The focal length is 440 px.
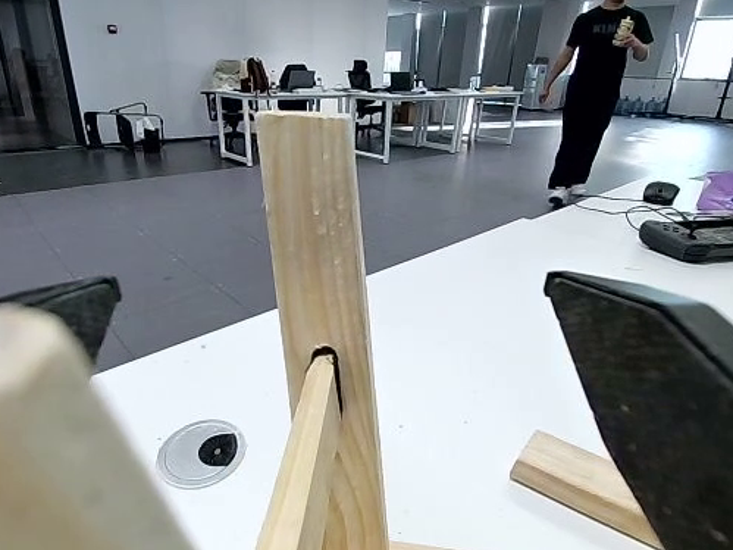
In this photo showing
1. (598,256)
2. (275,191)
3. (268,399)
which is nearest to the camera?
(275,191)

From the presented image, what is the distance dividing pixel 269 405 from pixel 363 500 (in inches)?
10.65

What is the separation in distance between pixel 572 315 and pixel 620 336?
0.52 inches

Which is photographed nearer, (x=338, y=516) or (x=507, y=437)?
(x=338, y=516)

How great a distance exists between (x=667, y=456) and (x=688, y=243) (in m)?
0.82

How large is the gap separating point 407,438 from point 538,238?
0.66 metres

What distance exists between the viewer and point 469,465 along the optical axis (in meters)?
0.33

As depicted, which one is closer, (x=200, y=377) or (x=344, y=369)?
(x=344, y=369)

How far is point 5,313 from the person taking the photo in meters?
0.06

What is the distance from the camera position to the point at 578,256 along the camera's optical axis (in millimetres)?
771

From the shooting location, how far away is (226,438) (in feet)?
1.11

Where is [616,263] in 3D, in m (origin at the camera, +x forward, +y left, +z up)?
(0.733, -0.411, 0.018)

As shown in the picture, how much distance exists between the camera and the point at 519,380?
0.43 meters

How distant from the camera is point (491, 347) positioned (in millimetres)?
488

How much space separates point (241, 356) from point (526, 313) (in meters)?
0.35

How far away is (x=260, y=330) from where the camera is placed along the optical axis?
1.635 feet

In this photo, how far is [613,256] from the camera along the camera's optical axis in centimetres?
76.8

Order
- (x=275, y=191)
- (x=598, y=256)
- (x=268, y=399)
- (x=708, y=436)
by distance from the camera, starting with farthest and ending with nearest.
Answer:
(x=598, y=256), (x=268, y=399), (x=275, y=191), (x=708, y=436)

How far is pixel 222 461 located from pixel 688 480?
31.7cm

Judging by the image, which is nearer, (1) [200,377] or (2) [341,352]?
(2) [341,352]

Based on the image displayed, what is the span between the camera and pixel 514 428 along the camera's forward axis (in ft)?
1.20

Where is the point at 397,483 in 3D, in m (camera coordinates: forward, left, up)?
(0.307, -0.021, -0.145)

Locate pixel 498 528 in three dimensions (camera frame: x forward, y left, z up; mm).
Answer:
(276, -83, -158)
